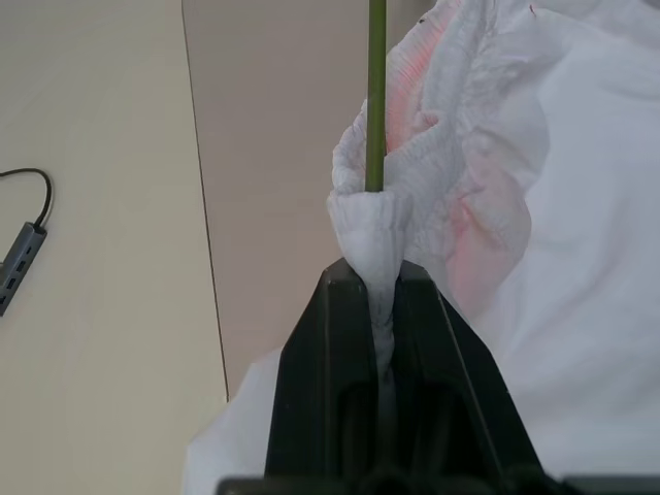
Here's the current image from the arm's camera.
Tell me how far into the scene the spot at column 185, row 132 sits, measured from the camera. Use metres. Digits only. 0.380
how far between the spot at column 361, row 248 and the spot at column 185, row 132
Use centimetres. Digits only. 35.3
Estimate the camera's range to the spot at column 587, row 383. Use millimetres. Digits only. 188
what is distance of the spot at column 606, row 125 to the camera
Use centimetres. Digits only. 22.5
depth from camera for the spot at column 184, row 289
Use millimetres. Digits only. 321
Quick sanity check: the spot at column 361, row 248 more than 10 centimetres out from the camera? No
